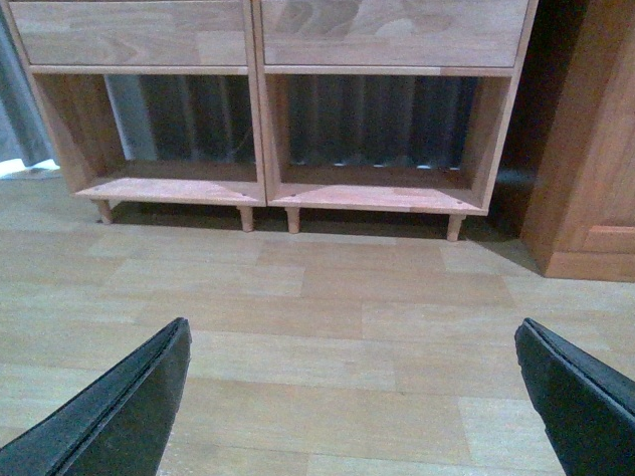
**What's the depth of the darker wooden cabinet in this frame in centimeters? Roughly is fine. If it isn't there, say not visible.**
84

